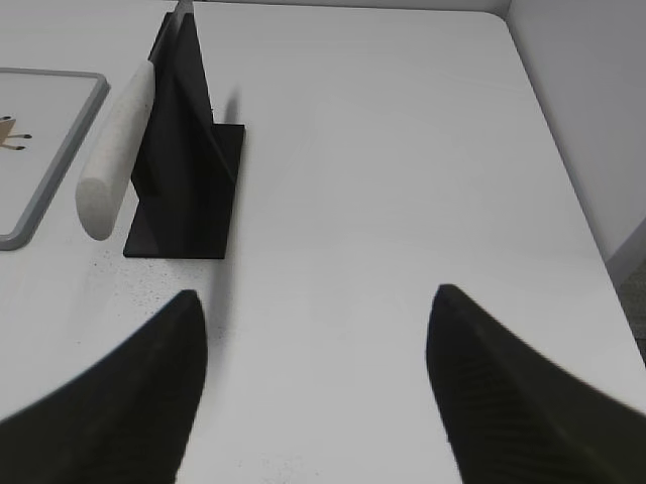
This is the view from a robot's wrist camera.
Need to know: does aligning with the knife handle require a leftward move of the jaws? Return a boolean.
true
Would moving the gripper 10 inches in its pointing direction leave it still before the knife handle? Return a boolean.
false
